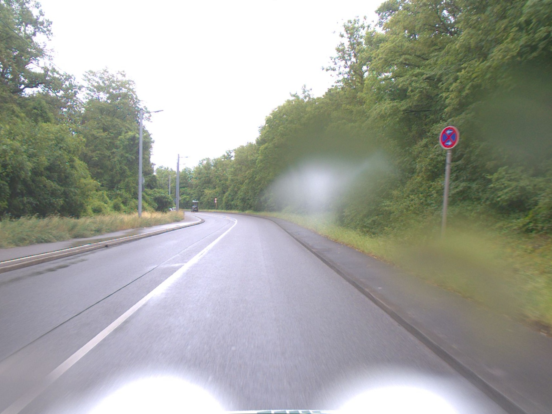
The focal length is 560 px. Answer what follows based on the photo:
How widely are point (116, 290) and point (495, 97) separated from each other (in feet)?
44.4

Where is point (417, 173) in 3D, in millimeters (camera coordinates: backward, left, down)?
(-22099, -5598, -1265)

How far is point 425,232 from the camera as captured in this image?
19.5 m

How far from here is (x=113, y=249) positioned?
65.1 feet

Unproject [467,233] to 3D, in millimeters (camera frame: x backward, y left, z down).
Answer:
(-17592, -6021, 805)

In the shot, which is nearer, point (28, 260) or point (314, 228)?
point (28, 260)

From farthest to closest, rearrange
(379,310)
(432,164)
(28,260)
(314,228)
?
(314,228), (432,164), (28,260), (379,310)

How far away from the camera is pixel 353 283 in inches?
435

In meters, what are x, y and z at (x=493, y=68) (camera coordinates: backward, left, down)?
(-15.21, -5.93, -3.60)

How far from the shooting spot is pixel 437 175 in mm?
21189

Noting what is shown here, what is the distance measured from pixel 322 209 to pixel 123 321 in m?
47.4

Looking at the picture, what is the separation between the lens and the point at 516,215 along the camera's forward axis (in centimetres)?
1586

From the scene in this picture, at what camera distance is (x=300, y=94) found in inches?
2776

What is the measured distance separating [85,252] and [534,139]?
14.2 metres

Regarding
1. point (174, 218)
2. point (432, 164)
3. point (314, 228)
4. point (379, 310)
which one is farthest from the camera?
point (174, 218)

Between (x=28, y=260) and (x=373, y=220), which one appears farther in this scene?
(x=373, y=220)

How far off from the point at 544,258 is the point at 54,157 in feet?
84.8

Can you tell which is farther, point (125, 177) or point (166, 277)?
point (125, 177)

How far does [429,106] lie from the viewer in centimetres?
2280

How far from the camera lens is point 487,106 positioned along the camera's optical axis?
58.3ft

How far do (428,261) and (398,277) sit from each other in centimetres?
81

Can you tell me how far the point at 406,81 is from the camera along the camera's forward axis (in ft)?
70.4

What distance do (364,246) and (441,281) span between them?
290 inches
